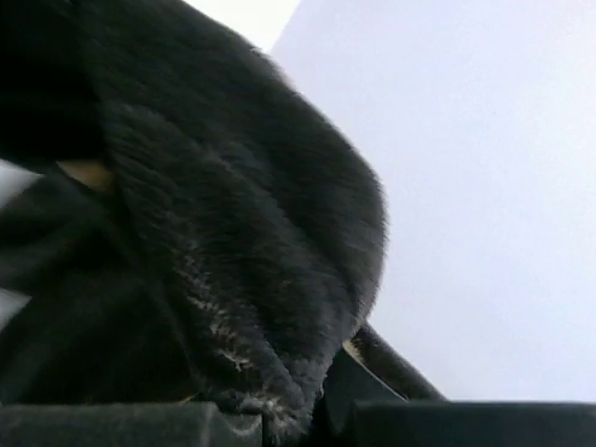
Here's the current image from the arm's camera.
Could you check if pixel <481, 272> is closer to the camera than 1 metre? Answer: yep
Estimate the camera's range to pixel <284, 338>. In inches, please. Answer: 3.3 inches
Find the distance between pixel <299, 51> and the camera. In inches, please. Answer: 34.8 inches
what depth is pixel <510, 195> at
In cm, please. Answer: 65.2 centimetres
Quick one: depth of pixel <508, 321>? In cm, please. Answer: 61.9 centimetres
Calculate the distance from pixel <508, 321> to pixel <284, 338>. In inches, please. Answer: 24.3 inches
